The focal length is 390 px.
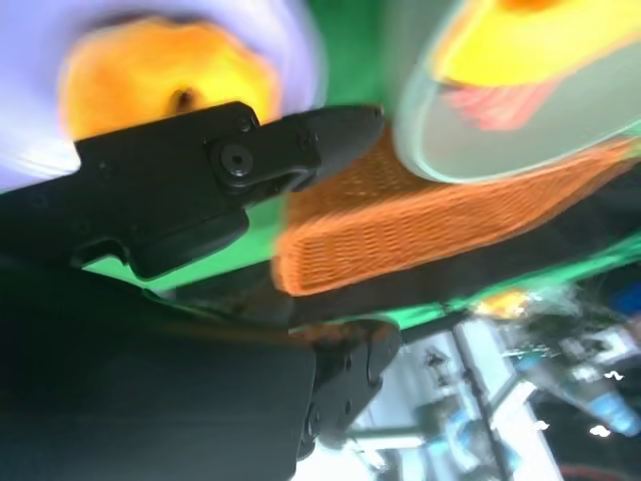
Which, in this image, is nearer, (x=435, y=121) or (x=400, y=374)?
(x=435, y=121)

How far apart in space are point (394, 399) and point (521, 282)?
99.6 centimetres

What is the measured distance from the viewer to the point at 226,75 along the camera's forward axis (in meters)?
0.191

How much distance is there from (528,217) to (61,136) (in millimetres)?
420

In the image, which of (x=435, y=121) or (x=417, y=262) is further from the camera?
(x=417, y=262)

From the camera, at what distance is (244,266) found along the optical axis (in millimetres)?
504

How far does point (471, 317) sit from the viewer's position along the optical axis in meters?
1.117

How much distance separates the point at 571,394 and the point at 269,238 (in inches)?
47.14

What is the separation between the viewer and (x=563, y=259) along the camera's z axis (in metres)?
0.939

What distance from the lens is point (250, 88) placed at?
0.204 meters

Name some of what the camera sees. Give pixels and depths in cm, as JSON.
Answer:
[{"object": "plate", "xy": [291, 39], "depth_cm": 19.3}, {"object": "bread", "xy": [164, 74], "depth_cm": 17.7}]

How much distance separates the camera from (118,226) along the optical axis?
0.068m

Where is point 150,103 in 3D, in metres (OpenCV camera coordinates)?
(-0.083, -0.064, 0.183)

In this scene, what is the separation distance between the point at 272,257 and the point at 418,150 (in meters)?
0.325

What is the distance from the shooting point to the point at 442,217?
41.9 cm

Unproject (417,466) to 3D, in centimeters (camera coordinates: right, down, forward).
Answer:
(37.1, 92.1, 156.5)

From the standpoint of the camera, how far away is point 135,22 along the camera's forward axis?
6.64 inches

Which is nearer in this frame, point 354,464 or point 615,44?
point 615,44
